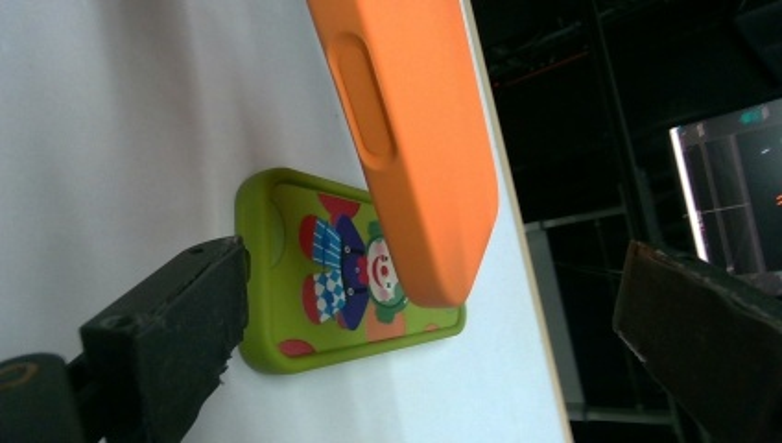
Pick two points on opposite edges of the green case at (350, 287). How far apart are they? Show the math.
Physical size: about 7.2 cm
Edges: (347, 187), (353, 358)
Apparent size = sqrt((353 - 347)^2 + (358 - 187)^2) = 171 px
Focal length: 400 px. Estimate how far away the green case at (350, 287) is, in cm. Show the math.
Distance = focal length * physical size / apparent size = 400 * 7.2 / 171 = 16.8 cm
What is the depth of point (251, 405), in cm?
13.3
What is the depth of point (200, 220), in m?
0.131
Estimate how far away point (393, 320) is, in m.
0.190
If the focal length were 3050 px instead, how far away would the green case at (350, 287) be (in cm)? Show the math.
Distance = focal length * physical size / apparent size = 3050 * 7.2 / 171 = 128.4 cm
